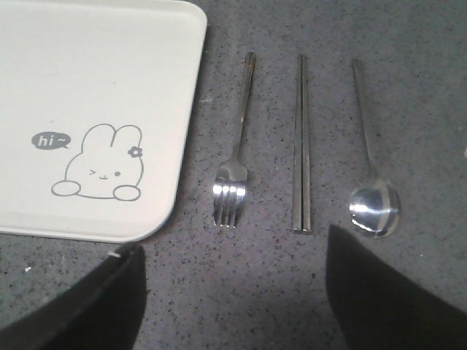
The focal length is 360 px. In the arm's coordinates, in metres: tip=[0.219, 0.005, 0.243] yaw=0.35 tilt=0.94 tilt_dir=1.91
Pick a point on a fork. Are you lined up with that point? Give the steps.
Fork: pixel (229, 189)
Where the gripper would land if lowered vertically: (238, 334)
Offset right in the image ≈ -0.004 m
Offset up in the image ≈ 0.102 m
Image right, in the arm's axes = (cos(yaw), sin(yaw)) = (cos(0.35), sin(0.35)) = (0.939, 0.343)
Image up, in the arm's axes = (-sin(yaw), cos(yaw)) = (-0.343, 0.939)
Move = offset right · image right + offset up · image up = -0.004 · (0.939, 0.343) + 0.102 · (-0.343, 0.939) = (-0.039, 0.094) m
Target = tip + move = (0.219, 0.005) + (-0.039, 0.094) = (0.180, 0.099) m
Distance to move = √((-0.039)² + 0.094²) = 0.102 m
Lined up (within 0.02 m)? 0.102 ≥ 0.02, so no
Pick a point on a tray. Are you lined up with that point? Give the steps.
Tray: pixel (98, 73)
Where the gripper would land if lowered vertically: (238, 334)
Offset right in the image ≈ -0.127 m
Offset up in the image ≈ 0.225 m
Image right, in the arm's axes = (cos(yaw), sin(yaw)) = (cos(0.35), sin(0.35)) = (0.939, 0.343)
Image up, in the arm's axes = (-sin(yaw), cos(yaw)) = (-0.343, 0.939)
Move = offset right · image right + offset up · image up = -0.127 · (0.939, 0.343) + 0.225 · (-0.343, 0.939) = (-0.196, 0.168) m
Target = tip + move = (0.219, 0.005) + (-0.196, 0.168) = (0.023, 0.173) m
Distance to move = √((-0.196)² + 0.168²) = 0.258 m
Lined up (within 0.02 m)? 0.258 ≥ 0.02, so no
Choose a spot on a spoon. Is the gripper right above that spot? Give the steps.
Spoon: pixel (375, 203)
Where the gripper would land if lowered vertically: (238, 334)
Offset right in the image ≈ 0.106 m
Offset up in the image ≈ 0.090 m
Image right, in the arm's axes = (cos(yaw), sin(yaw)) = (cos(0.35), sin(0.35)) = (0.939, 0.343)
Image up, in the arm's axes = (-sin(yaw), cos(yaw)) = (-0.343, 0.939)
Move = offset right · image right + offset up · image up = 0.106 · (0.939, 0.343) + 0.090 · (-0.343, 0.939) = (0.069, 0.121) m
Target = tip + move = (0.219, 0.005) + (0.069, 0.121) = (0.288, 0.126) m
Distance to move = √(0.069² + 0.121²) = 0.139 m
Lined up (within 0.02 m)? 0.139 ≥ 0.02, so no
